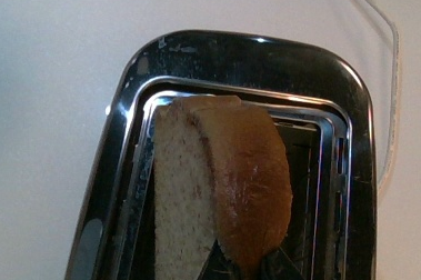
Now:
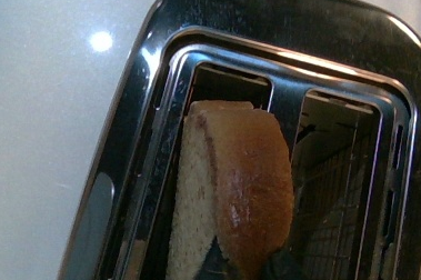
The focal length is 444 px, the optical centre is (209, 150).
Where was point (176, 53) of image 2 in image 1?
[148, 99]
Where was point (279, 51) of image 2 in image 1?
[231, 89]
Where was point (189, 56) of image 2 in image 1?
[159, 100]
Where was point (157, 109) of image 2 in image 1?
[135, 146]
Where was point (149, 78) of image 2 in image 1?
[127, 121]
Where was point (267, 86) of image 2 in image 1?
hidden
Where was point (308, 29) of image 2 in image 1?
[253, 69]
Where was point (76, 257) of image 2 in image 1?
[75, 271]
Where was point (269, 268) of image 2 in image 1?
on the gripper
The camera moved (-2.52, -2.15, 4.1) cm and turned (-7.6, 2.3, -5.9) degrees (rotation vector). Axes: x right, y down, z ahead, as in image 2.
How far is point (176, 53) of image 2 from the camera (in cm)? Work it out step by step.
Match in image 1: (148, 99)
Lens distortion: small
Corrected for the turn = (148, 99) rotated by (7.6, -2.3, 5.9) degrees = (137, 30)
Shift in x = 137 - 176 = -39 px
Pixels from centre = 137 - 209 = -72 px
Depth = (focal length * move right - pixels from centre * move ahead) / shift = (444 * (-2.52) - (-72) * 4.1) / (-39) = (-1118.88 - (-295.2)) / (-39) = -823.68 / (-39) = 21.1 cm
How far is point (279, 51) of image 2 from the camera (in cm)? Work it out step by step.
Match in image 1: (231, 89)
Lens distortion: small
Corrected for the turn = (231, 89) rotated by (7.6, -2.3, 5.9) degrees = (223, 30)
Shift in x = 223 - 279 = -56 px
Pixels from centre = 223 - 209 = 14 px
Depth = (focal length * move right - pixels from centre * move ahead) / shift = (444 * (-2.52) - 14 * 4.1) / (-56) = (-1118.88 - 57.4) / (-56) = -1176.28 / (-56) = 21.0 cm
